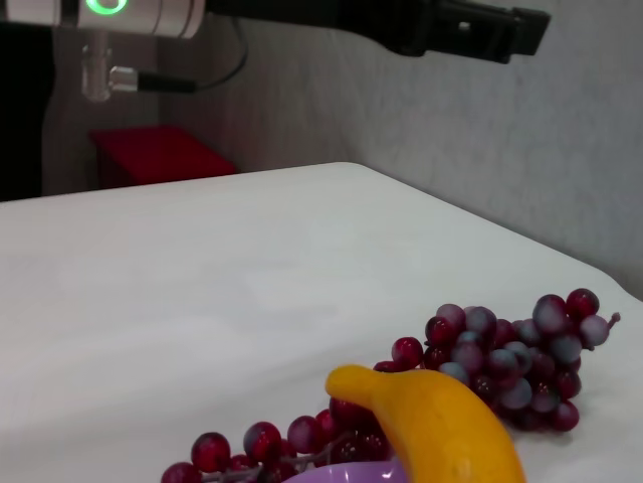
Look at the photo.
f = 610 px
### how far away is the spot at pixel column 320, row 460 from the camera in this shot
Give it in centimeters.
29.2

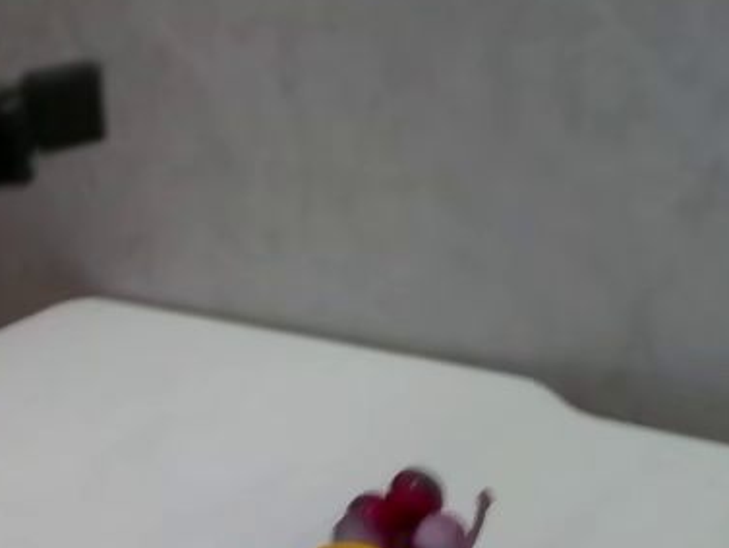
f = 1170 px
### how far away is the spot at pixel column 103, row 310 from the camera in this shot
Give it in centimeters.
83.0

